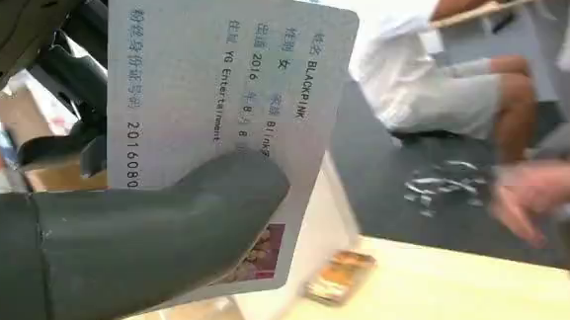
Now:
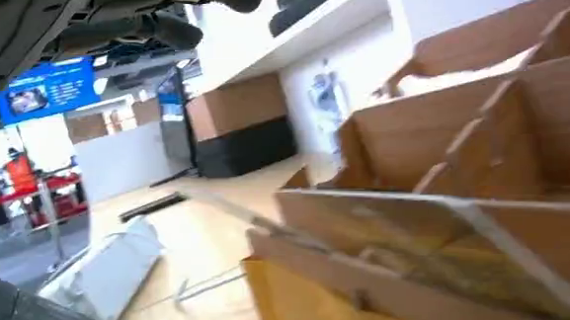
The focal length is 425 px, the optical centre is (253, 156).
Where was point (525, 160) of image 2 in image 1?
out of view
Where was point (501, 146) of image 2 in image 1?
out of view
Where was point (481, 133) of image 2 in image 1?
out of view
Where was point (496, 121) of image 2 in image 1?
out of view
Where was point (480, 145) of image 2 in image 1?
out of view
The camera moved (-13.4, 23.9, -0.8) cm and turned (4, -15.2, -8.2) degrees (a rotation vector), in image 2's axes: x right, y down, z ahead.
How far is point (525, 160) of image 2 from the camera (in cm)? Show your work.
Same point in image 1: out of view, so can't triangulate
Depth by eye ≈ 17.1 cm
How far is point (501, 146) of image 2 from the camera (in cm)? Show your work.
Same point in image 1: out of view, so can't triangulate
Depth by eye ≈ 16.7 cm
